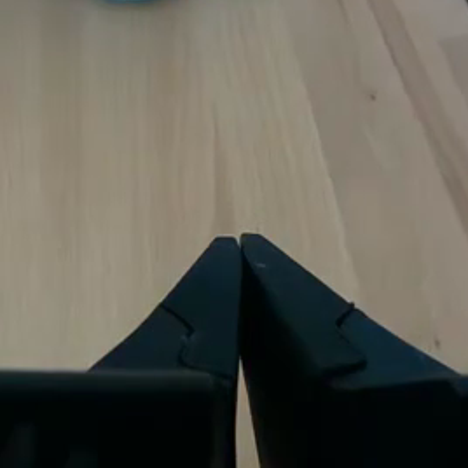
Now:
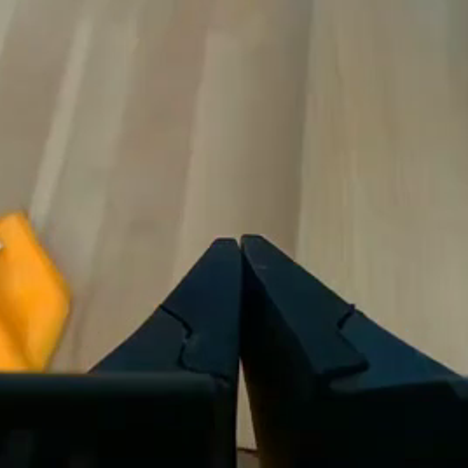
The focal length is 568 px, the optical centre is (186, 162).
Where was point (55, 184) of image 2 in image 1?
out of view
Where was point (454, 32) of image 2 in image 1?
[48, 149]
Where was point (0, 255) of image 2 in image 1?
out of view
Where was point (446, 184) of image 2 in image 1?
[34, 308]
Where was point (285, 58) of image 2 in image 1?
hidden
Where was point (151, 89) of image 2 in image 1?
out of view
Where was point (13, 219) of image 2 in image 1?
out of view
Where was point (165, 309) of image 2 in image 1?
on the gripper
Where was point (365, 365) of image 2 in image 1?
on the gripper
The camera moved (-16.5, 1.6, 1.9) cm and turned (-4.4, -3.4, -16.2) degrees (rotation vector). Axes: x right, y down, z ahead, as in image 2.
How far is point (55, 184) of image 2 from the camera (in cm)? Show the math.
Match in image 1: out of view, so can't triangulate
Estimated depth ≈ 36.6 cm
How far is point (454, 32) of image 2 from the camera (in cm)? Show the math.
Match in image 1: (48, 149)
Lens distortion: small
With the camera's turn undone = (48, 149) rotated by (4.4, 3.4, 16.2) degrees = (97, 73)
Shift in x = 97 − 454 = -357 px
Pixels from centre = 97 − 186 = -89 px
Depth = (focal length × move right − pixels from centre × move ahead) ÷ shift = (568 × (-16.5) − (-89) × 1.9) ÷ (-357) = (-9372 − (-169.1)) ÷ (-357) = -9202.9 ÷ (-357) = 25.8 cm
